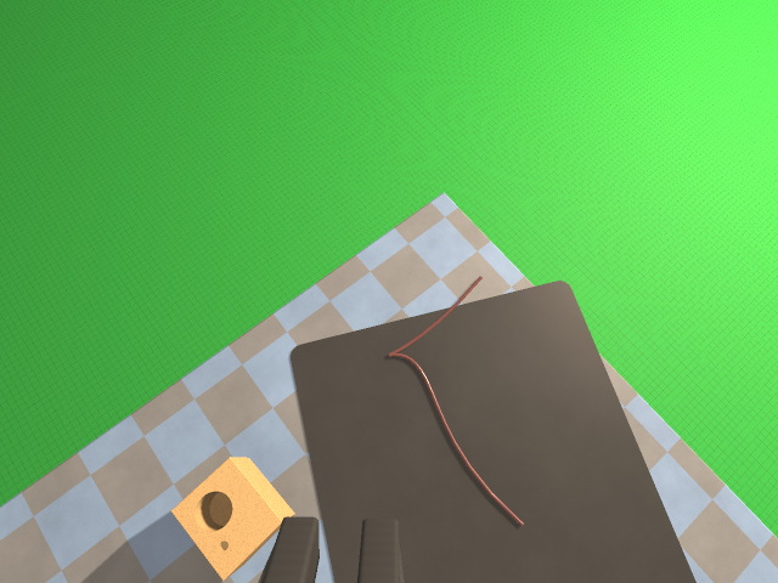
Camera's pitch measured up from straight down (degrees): 20
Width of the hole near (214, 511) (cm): 3
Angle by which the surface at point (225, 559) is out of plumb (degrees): 90
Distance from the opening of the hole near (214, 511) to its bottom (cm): 4
